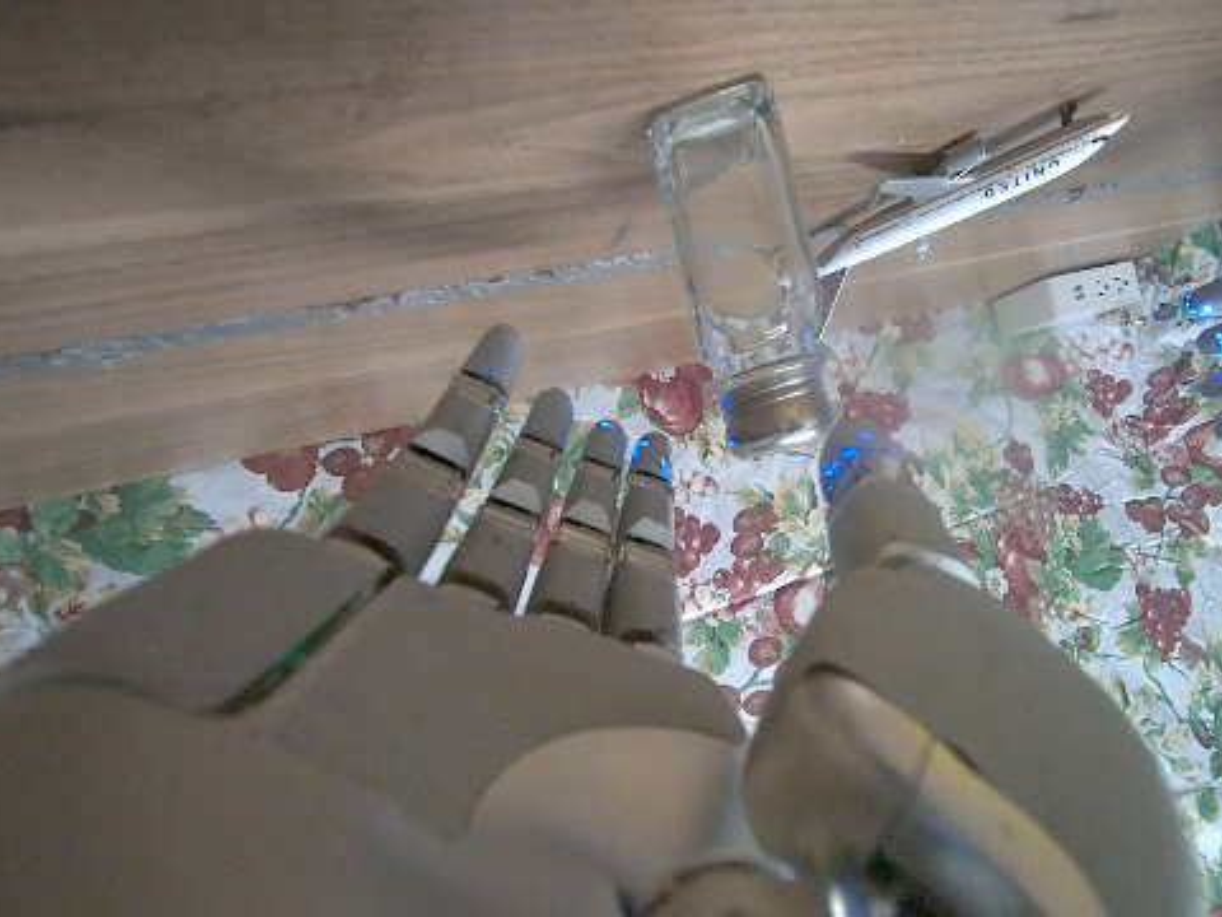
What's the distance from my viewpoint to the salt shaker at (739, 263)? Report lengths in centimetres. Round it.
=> It's roughly 17 centimetres from the lens.
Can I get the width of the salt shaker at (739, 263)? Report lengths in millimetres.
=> Best guess: 38 millimetres.
